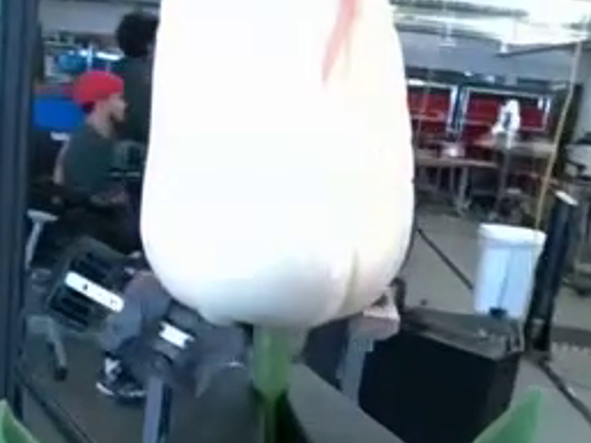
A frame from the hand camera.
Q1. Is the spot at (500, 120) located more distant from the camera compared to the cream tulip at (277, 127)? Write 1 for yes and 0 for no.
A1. 1

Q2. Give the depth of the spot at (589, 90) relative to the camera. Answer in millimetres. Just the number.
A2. 5697

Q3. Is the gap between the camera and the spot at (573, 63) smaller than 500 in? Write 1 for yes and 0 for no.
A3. 1

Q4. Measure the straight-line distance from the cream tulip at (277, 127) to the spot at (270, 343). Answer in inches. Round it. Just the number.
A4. 1

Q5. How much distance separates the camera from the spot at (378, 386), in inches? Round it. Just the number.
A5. 122

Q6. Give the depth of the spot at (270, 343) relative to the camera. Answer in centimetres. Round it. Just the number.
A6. 10

